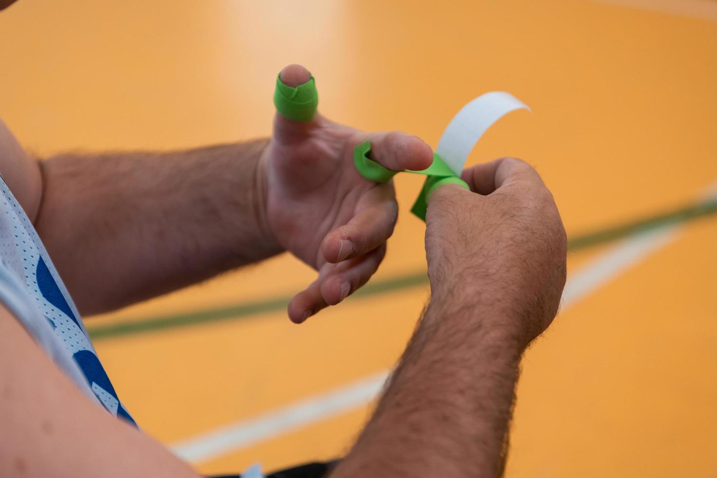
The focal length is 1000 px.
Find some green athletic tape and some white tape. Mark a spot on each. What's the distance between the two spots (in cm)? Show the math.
Green athletic tape: pixel (387, 174), depth ~ 55.9 cm
White tape: pixel (473, 126), depth ~ 56.8 cm
Difference across the image ~ 5.7 cm
Depth difference = 56.8 - 55.9 = 0.9 cm
Straight-line distance = sqrt(difference across the image**2 + depth difference**2) = sqrt(5.7**2 + 0.9**2) = 5.8 cm
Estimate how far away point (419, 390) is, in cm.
45.5
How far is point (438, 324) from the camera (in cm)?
47.6
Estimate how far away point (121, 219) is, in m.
0.638
